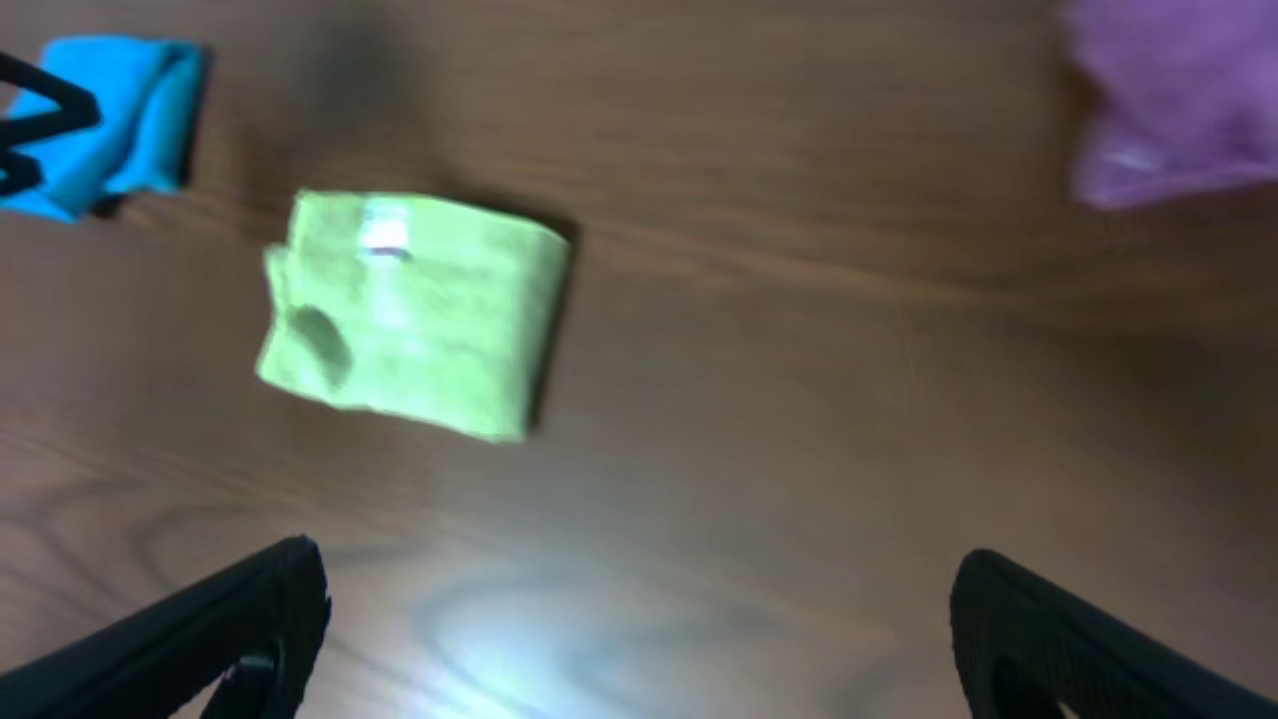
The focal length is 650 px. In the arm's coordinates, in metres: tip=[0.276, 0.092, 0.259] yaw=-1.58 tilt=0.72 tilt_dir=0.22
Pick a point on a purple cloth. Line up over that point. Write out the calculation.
Purple cloth: pixel (1179, 56)
Going straight down, the gripper lands at: (731, 552)
Gap right in the picture ~ 0.242 m
Gap up in the picture ~ 0.251 m
Picture right, in the arm's axes = (cos(yaw), sin(yaw)) = (cos(-1.58), sin(-1.58)) = (-0.009, -1.000)
Picture up, in the arm's axes = (-sin(yaw), cos(yaw)) = (1.000, -0.009)
Move = gap right * picture right + gap up * picture up = 0.242 * (-0.009, -1.000) + 0.251 * (1.000, -0.009) = (0.249, -0.244) m
Goal = tip + move = (0.276, 0.092) + (0.249, -0.244) = (0.525, -0.152) m
Length of the move = sqrt(0.249**2 + (-0.244)**2) = 0.349 m
Lined up before moving (within 0.02 m)? 0.349 >= 0.02, so no
